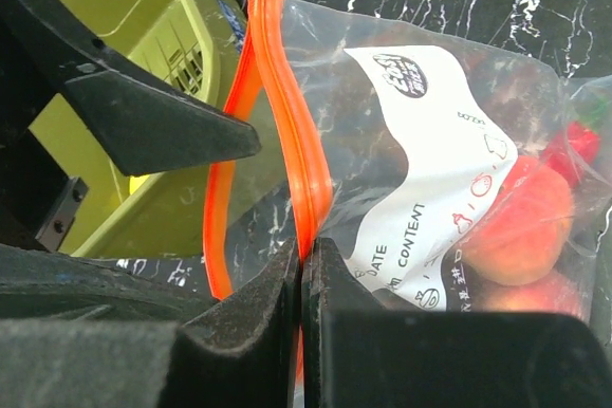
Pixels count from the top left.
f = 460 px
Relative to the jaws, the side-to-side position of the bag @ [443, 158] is 50 millimetres right.
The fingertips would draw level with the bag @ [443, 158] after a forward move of 34 millimetres.
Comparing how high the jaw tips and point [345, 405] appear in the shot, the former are higher.
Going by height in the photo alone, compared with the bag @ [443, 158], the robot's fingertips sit lower.
